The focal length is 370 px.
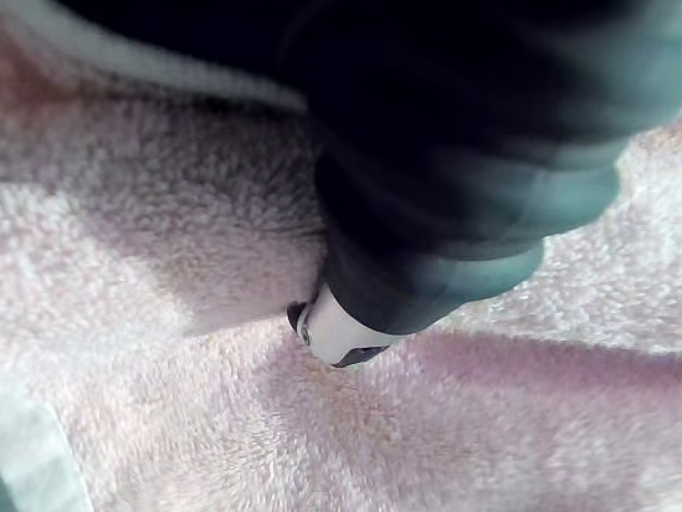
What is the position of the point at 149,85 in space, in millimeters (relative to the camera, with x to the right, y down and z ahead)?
(-40, -36, 81)

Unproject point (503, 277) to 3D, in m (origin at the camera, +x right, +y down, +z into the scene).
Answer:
(0.032, 0.005, 0.076)

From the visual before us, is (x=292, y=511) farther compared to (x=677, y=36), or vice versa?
(x=292, y=511)

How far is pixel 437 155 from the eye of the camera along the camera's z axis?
0.06m

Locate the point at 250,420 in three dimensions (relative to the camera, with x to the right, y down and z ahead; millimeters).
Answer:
(-30, 54, 118)

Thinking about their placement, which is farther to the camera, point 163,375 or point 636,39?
point 163,375

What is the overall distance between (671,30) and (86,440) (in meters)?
0.18

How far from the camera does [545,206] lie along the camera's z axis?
6.4 cm

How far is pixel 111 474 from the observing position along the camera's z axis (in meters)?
0.12

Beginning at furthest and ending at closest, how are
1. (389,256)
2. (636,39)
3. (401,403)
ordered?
(401,403) > (389,256) > (636,39)

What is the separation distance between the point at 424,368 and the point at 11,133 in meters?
0.13

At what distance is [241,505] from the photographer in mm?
113

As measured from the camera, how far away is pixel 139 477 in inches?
4.79

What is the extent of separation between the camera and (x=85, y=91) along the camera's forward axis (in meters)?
0.09

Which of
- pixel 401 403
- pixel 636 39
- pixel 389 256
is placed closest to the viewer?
pixel 636 39

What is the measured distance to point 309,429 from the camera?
4.69 inches

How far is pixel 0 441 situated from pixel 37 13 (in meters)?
0.13

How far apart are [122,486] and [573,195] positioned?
6.18 inches

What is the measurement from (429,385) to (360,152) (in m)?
0.07

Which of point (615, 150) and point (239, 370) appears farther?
point (239, 370)

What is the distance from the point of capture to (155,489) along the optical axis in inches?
4.69

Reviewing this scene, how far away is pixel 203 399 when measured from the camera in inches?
4.70

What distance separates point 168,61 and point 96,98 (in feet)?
0.12
